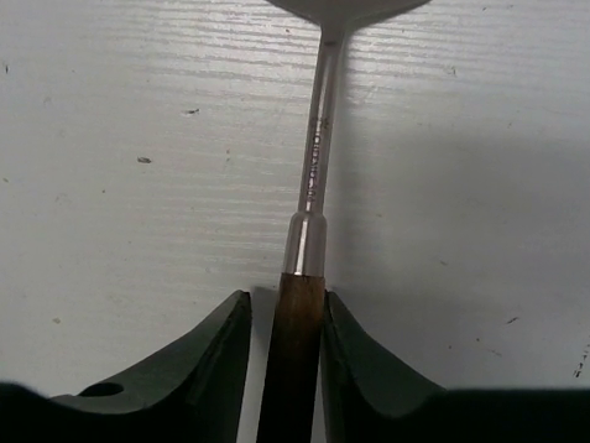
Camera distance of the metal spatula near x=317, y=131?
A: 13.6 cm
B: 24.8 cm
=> A
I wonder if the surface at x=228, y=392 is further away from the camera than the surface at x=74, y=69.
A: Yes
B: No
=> B
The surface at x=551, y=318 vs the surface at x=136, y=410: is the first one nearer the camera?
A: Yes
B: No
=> B
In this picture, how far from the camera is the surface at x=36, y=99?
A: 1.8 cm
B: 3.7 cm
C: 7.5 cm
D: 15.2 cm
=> D
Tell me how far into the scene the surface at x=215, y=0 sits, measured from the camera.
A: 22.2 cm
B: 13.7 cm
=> B
